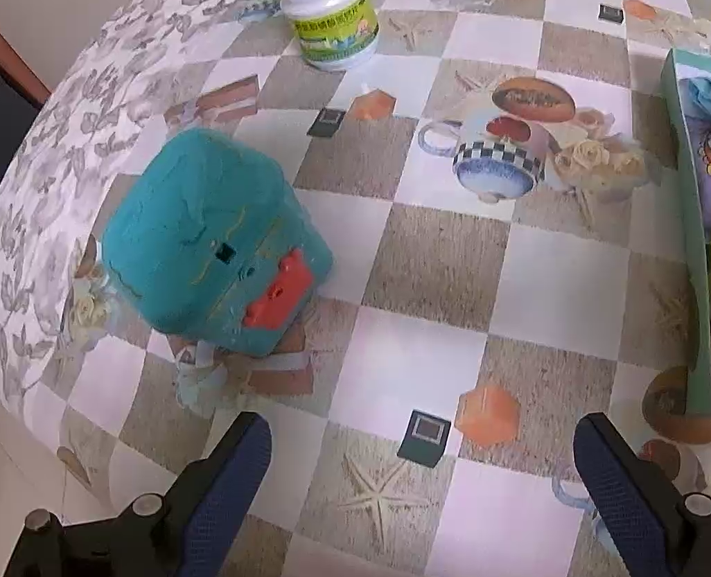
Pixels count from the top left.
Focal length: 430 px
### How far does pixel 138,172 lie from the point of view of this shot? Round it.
31 centimetres.

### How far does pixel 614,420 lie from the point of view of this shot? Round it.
17 centimetres.

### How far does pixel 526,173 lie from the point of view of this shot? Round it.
22 centimetres.

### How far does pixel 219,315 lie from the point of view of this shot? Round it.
16 centimetres.

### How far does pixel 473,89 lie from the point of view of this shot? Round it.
25 centimetres.

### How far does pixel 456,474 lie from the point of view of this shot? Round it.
18 centimetres.

